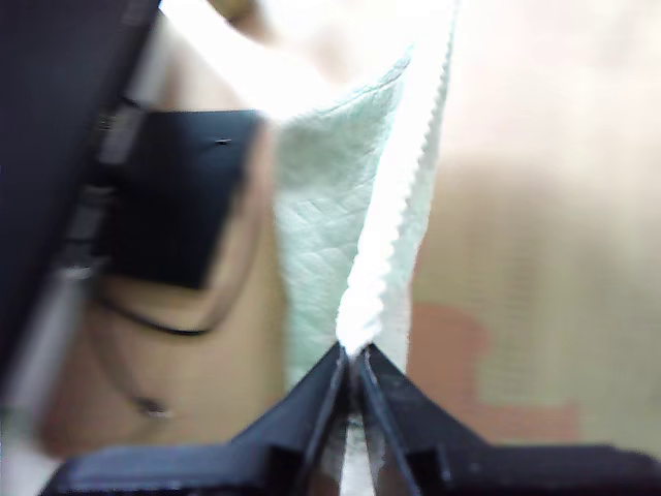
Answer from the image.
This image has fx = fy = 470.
Quick one: depth of the spot at 502,130? In centimetres, please. Answer: 34.0 cm
How much further from the camera does the spot at 218,390 appear to be than the spot at 331,421? In centimetres, please. Answer: 27.2 cm
For this image, determine the depth of the spot at 126,359. In centimetres, please. Answer: 41.9 cm
Measure the straight-line distance from the spot at 502,130 to the spot at 292,377. In centimetres, please. Answer: 23.6 cm
Could you work out the distance between the spot at 584,393 and the spot at 331,421? In centimetres, please. Answer: 22.5 cm
Need depth of the spot at 292,377 from the camera. In centimetres, please. Answer: 34.2 cm
Depth-wise, which is further back, the spot at 584,393 or the spot at 356,63? Answer: The spot at 356,63
